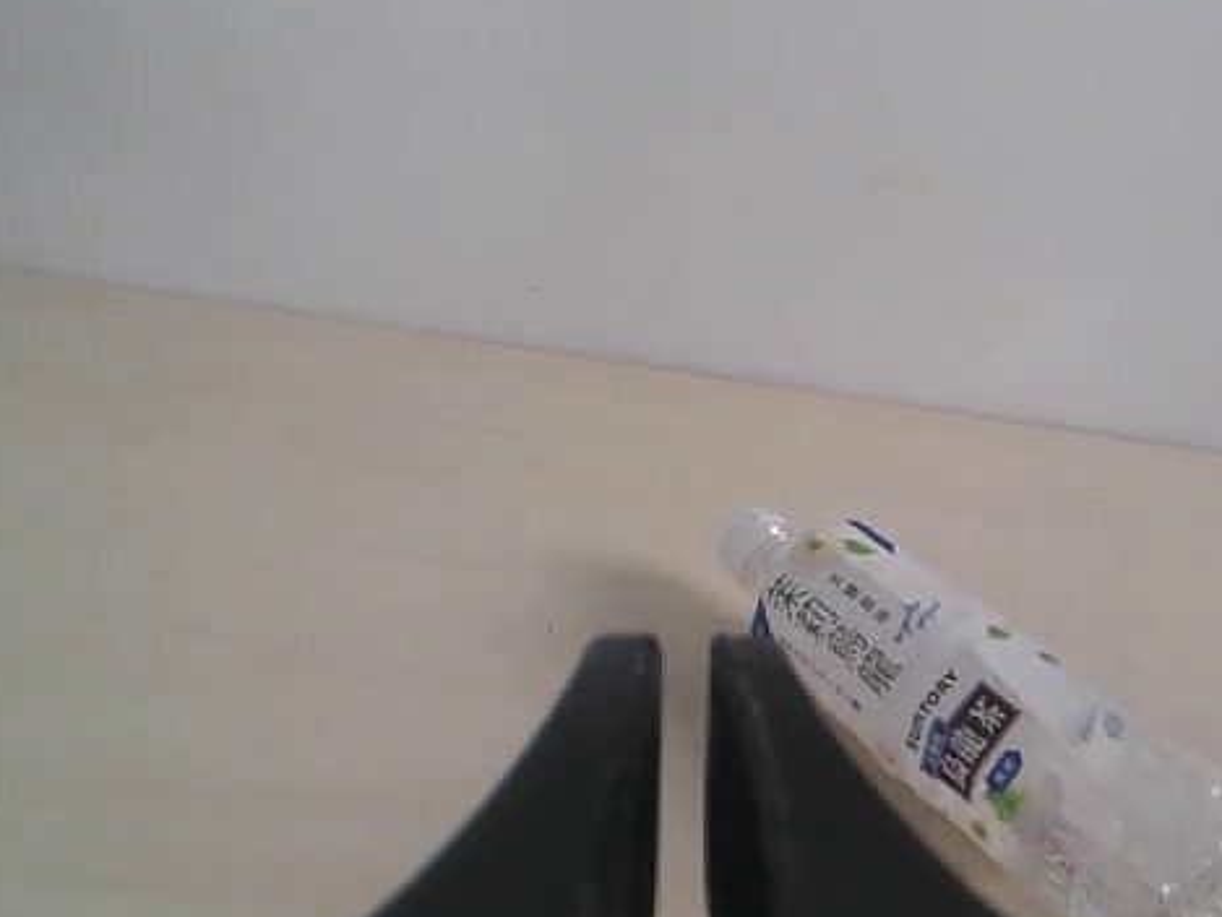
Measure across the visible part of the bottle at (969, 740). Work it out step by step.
Real size ≈ 6.1 cm
Endpoints: (925, 800), (1041, 645)
Size in the image = √((1041 - 925)² + (800 - 645)²) = 194 px
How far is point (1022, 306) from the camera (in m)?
0.69
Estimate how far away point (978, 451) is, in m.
0.69
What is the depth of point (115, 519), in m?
0.49
